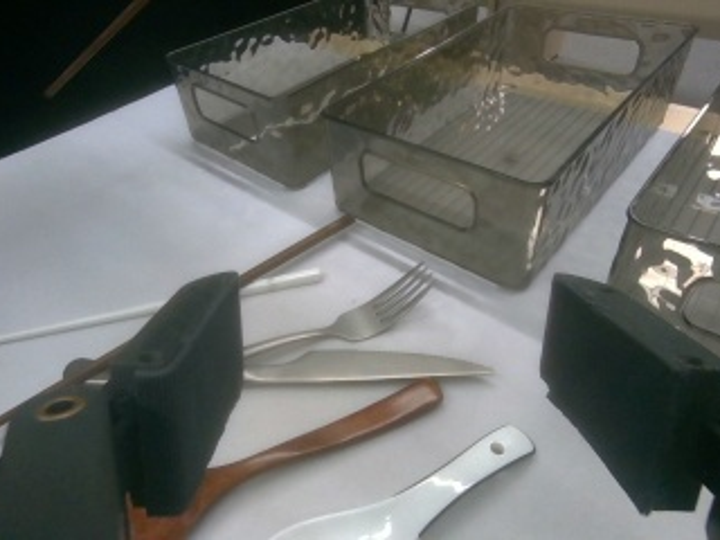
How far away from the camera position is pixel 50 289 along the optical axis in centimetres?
32.5

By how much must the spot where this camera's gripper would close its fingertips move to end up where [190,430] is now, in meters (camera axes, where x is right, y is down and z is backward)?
(-0.030, 0.016, 0.044)

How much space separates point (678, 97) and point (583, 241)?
238 millimetres

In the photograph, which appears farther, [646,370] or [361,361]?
[361,361]

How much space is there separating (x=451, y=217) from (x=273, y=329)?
128mm

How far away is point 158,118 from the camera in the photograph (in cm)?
50.0

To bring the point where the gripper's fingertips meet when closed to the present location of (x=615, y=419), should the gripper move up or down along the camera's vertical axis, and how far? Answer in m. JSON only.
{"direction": "down", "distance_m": 0.018}

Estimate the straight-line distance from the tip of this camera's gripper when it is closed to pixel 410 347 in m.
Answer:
0.161

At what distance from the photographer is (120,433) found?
6.3 centimetres

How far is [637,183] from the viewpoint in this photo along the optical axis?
0.361 metres

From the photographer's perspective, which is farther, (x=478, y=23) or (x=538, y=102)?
(x=538, y=102)

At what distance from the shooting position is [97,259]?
0.345m

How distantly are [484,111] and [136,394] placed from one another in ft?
1.455

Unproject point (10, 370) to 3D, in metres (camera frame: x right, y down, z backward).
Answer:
(-0.204, 0.058, -0.278)

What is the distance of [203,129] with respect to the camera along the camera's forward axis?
0.432 metres

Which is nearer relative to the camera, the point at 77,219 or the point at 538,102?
the point at 77,219

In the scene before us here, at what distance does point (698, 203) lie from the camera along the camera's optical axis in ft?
1.114

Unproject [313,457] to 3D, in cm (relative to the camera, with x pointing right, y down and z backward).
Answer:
(-2.2, 8.7, -22.6)

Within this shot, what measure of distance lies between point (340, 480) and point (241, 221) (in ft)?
0.695

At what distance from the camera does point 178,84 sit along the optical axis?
16.52 inches

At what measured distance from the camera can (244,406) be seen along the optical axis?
248 millimetres

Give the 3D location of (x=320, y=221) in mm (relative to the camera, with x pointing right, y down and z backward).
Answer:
(-29, -35, -358)

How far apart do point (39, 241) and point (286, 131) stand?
0.207 meters

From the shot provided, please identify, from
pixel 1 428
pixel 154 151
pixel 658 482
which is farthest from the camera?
pixel 154 151

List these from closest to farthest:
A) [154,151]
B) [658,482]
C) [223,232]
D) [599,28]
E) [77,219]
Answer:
[658,482] < [223,232] < [77,219] < [599,28] < [154,151]

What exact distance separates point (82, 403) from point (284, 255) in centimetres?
26.4

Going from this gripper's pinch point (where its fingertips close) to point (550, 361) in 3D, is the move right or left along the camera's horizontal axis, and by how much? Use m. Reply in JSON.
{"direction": "right", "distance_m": 0.034}
